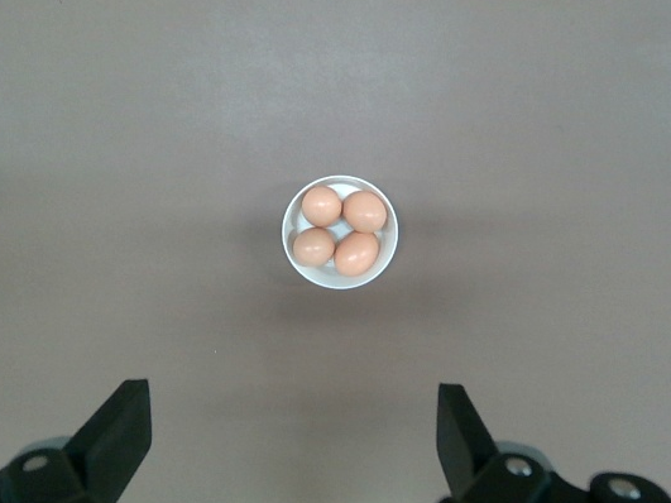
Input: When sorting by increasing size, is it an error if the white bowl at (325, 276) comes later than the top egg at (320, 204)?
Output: no
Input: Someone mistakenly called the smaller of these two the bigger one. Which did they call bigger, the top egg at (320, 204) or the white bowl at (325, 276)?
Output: the top egg
